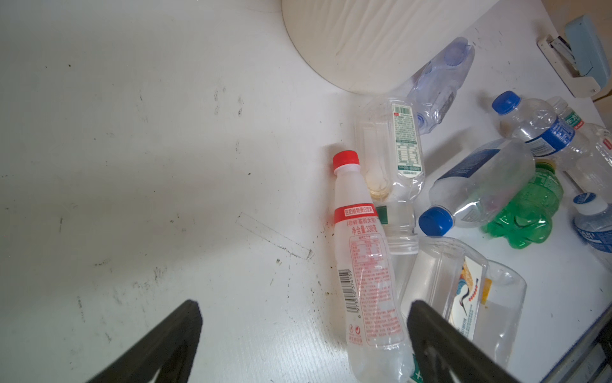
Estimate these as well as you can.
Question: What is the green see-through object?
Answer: It is a green plastic bottle.

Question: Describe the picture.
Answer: An open black gripper is above a scuffed white surface with a group of mostly clear plastic bottles on the right and a white ribbed container at the top.

Question: I need to know which of pixel column 536, row 130 and pixel column 166, row 152 is farther from the camera.
Answer: Pixel column 536, row 130.

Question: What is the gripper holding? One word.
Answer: Nothing

